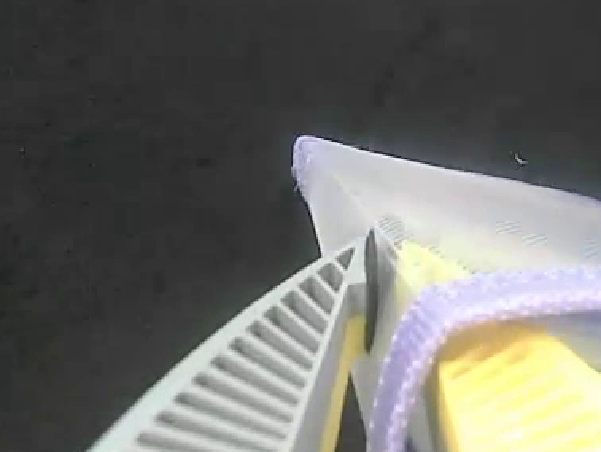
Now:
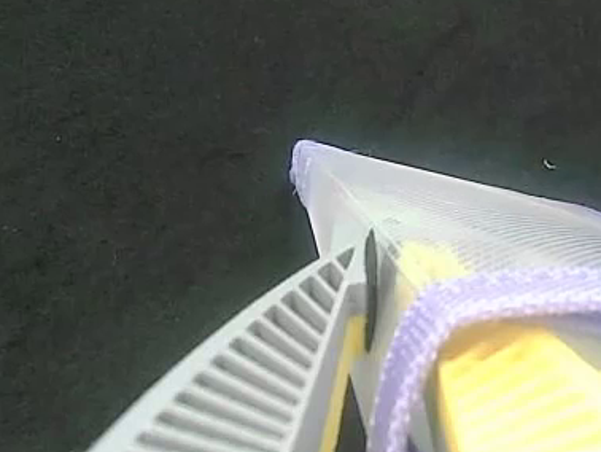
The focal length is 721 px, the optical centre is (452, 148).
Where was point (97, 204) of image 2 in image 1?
[63, 214]
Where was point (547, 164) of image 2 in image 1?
[519, 160]
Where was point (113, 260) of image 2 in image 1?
[80, 269]
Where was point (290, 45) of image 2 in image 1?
[258, 52]
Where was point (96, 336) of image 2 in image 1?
[63, 348]
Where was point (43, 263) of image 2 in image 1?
[7, 275]
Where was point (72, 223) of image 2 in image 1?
[36, 234]
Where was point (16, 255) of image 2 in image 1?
out of view
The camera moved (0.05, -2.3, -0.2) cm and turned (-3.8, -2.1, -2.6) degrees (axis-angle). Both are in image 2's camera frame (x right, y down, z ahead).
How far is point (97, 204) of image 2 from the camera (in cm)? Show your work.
Match in image 1: (63, 214)
Lens distortion: small
With the camera's turn undone = (63, 214) rotated by (3.8, 2.1, 2.6) degrees = (96, 149)
Parallax in y = 149 - 204 = -55 px
Pixels from centre = 149 - 148 = 1 px
Depth = (focal length * move down - pixels from centre * move ahead) / parallax = (721 * (-2.3) - 1 * (-0.2)) / (-55) = (-1658.3 - (-0.2)) / (-55) = -1658.1 / (-55) = 30.1 cm
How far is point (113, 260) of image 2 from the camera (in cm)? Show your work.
Match in image 1: (80, 269)
Lens distortion: small
With the camera's turn undone = (80, 269) rotated by (3.8, 2.1, 2.6) degrees = (112, 203)
Parallax in y = 203 - 260 = -57 px
Pixels from centre = 203 - 148 = 55 px
Depth = (focal length * move down - pixels from centre * move ahead) / parallax = (721 * (-2.3) - 55 * (-0.2)) / (-57) = (-1658.3 - (-11)) / (-57) = -1647.3 / (-57) = 28.9 cm
